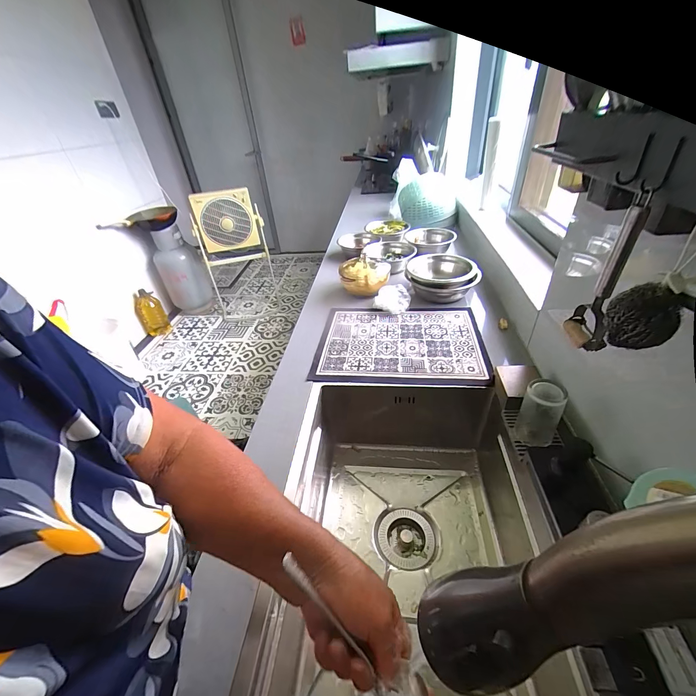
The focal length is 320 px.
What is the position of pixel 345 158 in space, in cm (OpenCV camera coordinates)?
(-1.8, -139.0, 234.7)

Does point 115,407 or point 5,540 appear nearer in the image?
point 5,540

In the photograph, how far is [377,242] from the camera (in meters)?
1.204

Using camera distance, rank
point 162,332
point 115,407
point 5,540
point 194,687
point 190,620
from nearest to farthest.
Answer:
point 5,540 → point 115,407 → point 194,687 → point 190,620 → point 162,332

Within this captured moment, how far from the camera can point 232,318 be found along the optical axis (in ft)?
8.556

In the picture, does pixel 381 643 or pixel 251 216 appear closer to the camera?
pixel 381 643

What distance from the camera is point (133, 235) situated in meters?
2.187

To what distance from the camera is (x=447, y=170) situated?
56.82 inches

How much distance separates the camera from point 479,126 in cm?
137.0

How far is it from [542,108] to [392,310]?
0.694 meters

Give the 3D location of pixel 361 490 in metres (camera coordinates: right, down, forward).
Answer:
(0.029, 0.311, 0.700)

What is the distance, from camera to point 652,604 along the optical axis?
3.49 inches

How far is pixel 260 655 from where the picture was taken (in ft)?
1.198

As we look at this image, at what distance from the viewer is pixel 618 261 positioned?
1.131 feet

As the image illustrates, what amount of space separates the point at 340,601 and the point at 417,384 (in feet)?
1.460

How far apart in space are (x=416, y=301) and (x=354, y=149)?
5.709 ft

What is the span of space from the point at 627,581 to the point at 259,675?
436 mm

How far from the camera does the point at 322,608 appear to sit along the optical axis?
0.278 metres

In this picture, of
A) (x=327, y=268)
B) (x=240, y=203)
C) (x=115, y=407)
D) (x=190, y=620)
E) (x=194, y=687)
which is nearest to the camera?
(x=115, y=407)

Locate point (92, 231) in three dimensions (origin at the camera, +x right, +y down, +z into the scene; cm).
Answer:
(-165.5, -75.5, 207.2)

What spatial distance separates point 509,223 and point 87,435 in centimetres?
133.2

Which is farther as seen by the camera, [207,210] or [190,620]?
[207,210]

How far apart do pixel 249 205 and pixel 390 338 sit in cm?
188.5
